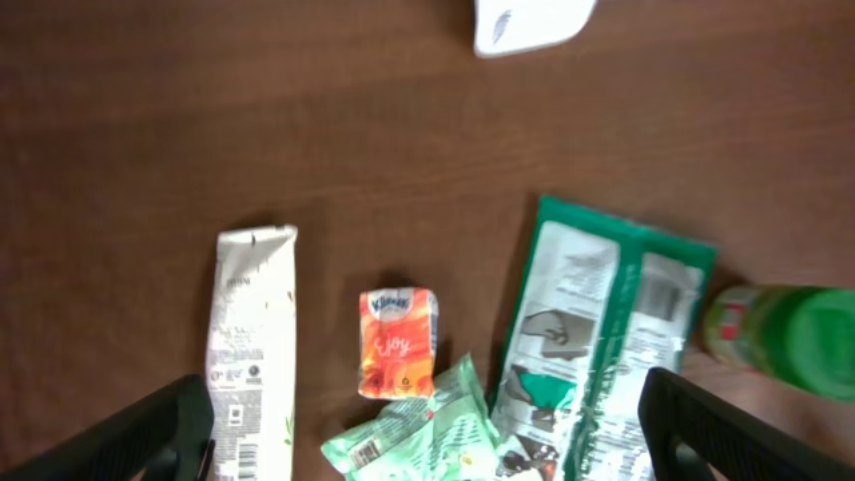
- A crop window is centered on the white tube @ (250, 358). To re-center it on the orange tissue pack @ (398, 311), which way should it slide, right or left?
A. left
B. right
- B. right
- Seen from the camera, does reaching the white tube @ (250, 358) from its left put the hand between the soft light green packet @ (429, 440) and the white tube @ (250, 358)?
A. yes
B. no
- B. no
